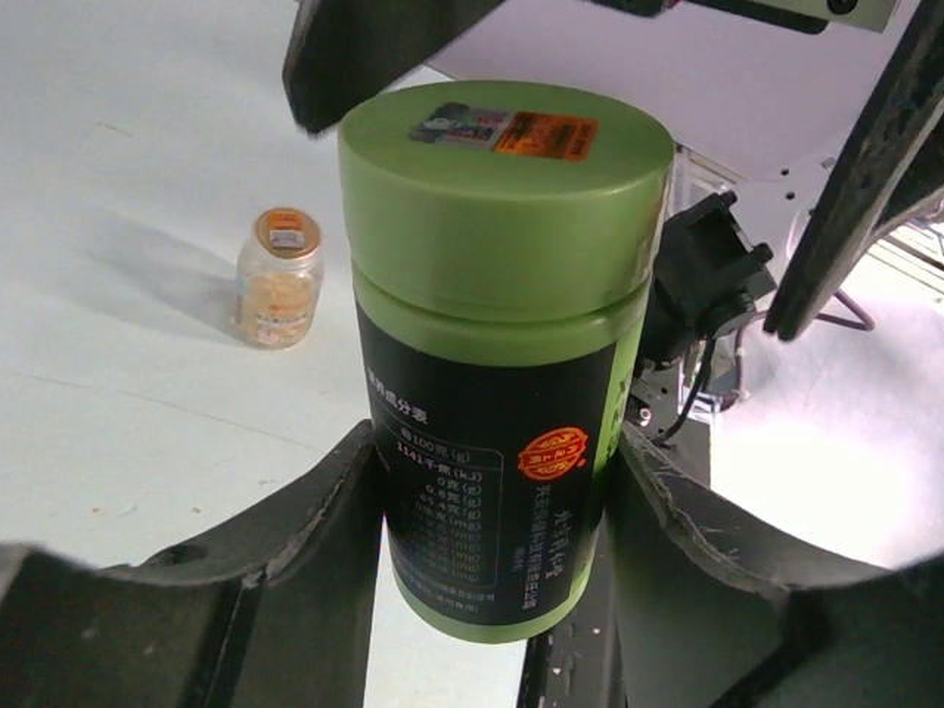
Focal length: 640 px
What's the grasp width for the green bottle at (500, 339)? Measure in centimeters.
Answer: 4.4
